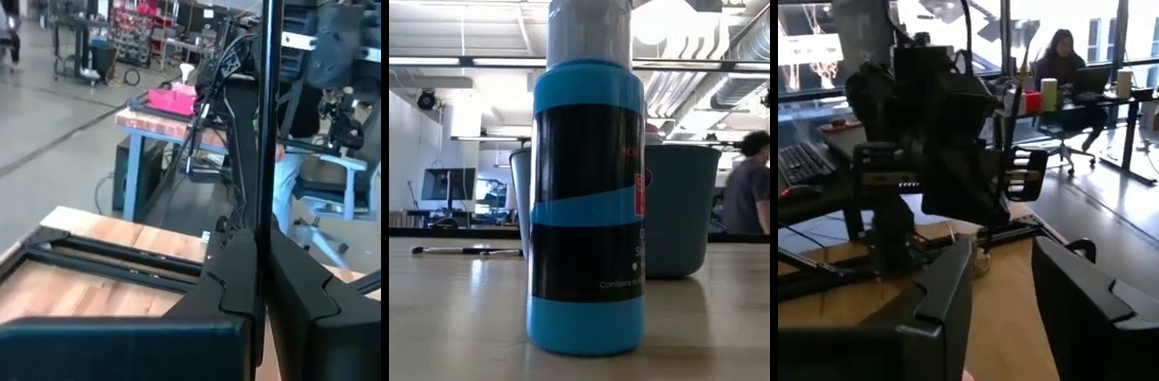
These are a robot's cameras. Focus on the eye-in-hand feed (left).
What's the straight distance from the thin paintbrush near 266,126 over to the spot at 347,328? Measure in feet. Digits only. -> 0.2
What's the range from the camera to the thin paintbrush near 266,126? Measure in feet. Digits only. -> 0.3
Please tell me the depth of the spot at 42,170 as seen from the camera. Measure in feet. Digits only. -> 9.4
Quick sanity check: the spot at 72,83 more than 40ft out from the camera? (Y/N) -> N
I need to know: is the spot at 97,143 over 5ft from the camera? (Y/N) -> Y
